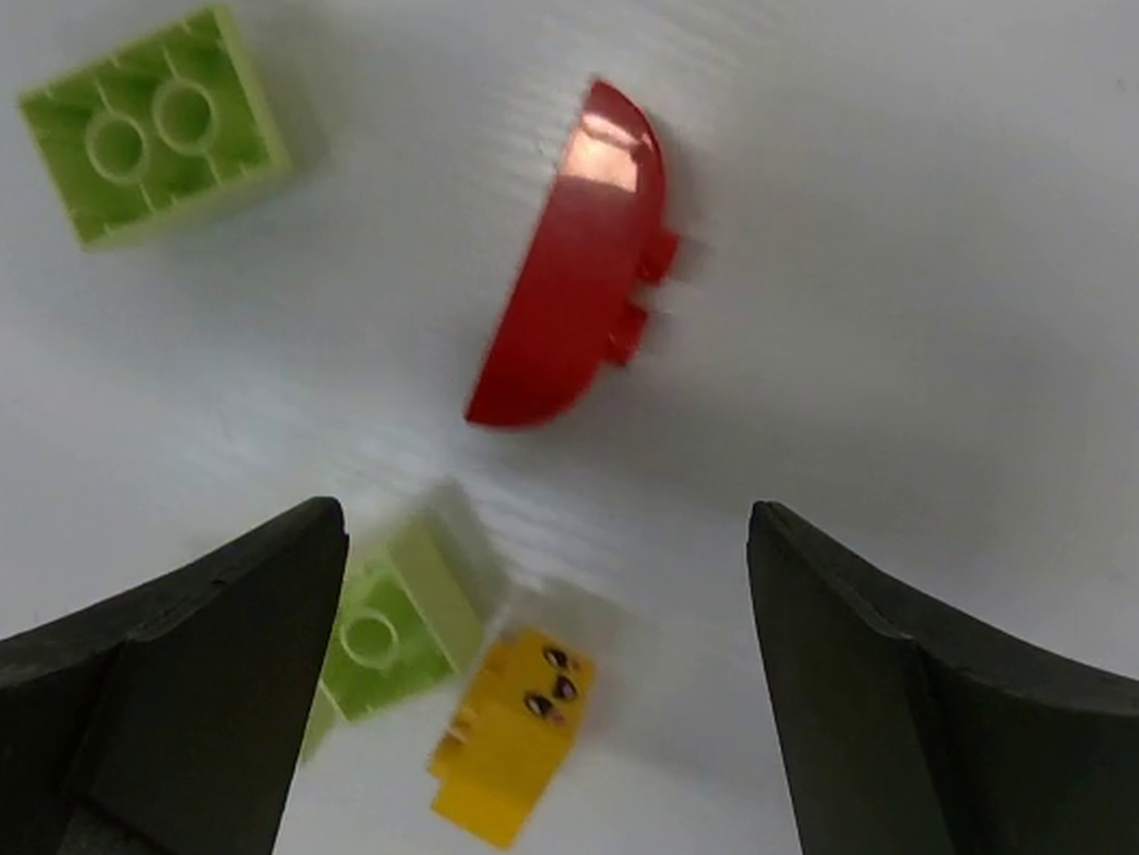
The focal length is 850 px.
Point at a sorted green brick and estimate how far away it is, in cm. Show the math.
Position in the image: (160, 134)
Edges: (121, 51), (193, 212)
Apparent size = √((193 − 121)² + (212 − 51)²) = 176 px
Physical size ≈ 3.2 cm
Distance from the camera = focal length × physical size / apparent size = 850 × 3.2 / 176 = 15.5 cm
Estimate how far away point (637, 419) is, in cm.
17.9
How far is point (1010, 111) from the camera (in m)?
0.15
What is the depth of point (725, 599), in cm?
18.5
